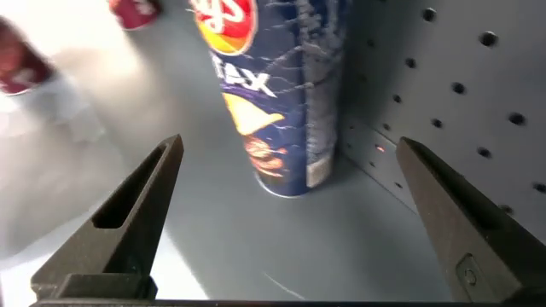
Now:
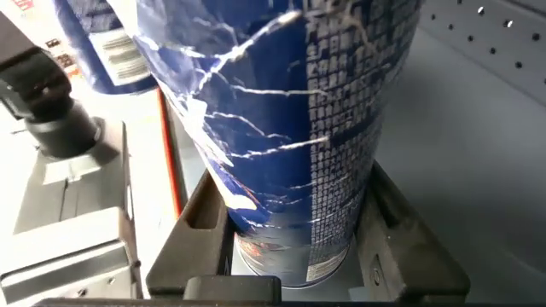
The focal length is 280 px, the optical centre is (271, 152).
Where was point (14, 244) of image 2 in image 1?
out of view
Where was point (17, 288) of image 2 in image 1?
out of view
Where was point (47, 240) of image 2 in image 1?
out of view
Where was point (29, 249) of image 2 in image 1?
out of view
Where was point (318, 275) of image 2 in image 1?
on the gripper
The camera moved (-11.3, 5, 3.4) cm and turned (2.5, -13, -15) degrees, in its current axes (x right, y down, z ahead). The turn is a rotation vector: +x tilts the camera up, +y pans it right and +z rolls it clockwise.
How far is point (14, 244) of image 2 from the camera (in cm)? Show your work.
In image 1: out of view, so can't triangulate
Estimated depth ~ 37.0 cm
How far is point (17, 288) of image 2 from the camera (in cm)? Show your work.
In image 1: out of view, so can't triangulate
Estimated depth ~ 33.3 cm
